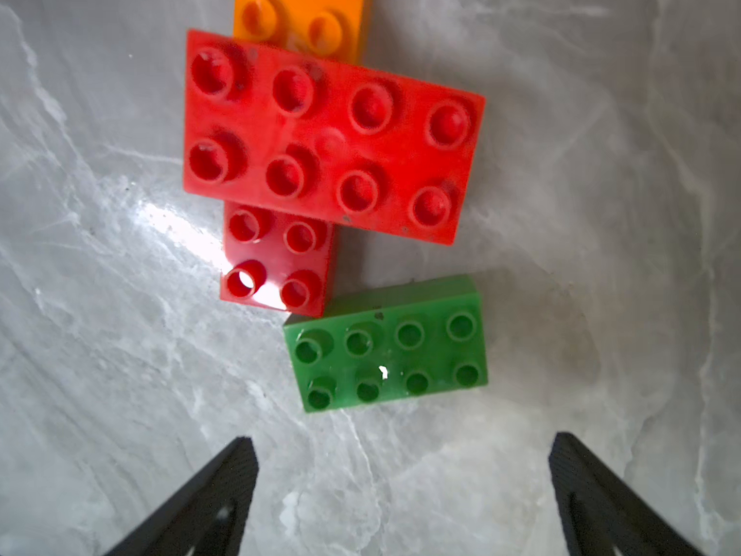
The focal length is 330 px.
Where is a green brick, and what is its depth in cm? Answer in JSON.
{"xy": [394, 342], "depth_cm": 10.7}
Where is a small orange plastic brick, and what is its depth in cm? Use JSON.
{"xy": [306, 16], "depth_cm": 8.3}
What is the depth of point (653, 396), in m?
0.134
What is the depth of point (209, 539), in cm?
8.4
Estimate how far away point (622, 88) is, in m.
0.105
